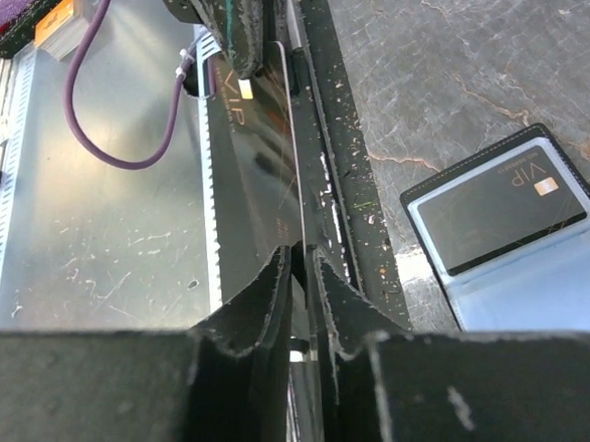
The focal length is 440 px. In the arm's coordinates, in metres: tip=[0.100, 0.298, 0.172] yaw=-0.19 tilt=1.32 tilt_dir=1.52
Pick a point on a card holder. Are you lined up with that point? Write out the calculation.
Card holder: pixel (541, 268)
Spot straight below the gripper: (423, 315)
Gap right in the picture ≈ 0.073 m
Gap up in the picture ≈ 0.020 m
Picture right, in the arm's axes = (cos(yaw), sin(yaw)) = (cos(-0.19), sin(-0.19)) = (0.982, -0.189)
Picture up, in the arm's axes = (-sin(yaw), cos(yaw)) = (0.189, 0.982)
Move = gap right × picture right + gap up × picture up = 0.073 × (0.982, -0.189) + 0.020 × (0.189, 0.982) = (0.075, 0.006) m
Goal = tip + move = (0.100, 0.298) + (0.075, 0.006) = (0.175, 0.304) m
Distance to move = √(0.075² + 0.006²) = 0.075 m
Lined up (within 0.02 m)? 0.075 ≥ 0.02, so no
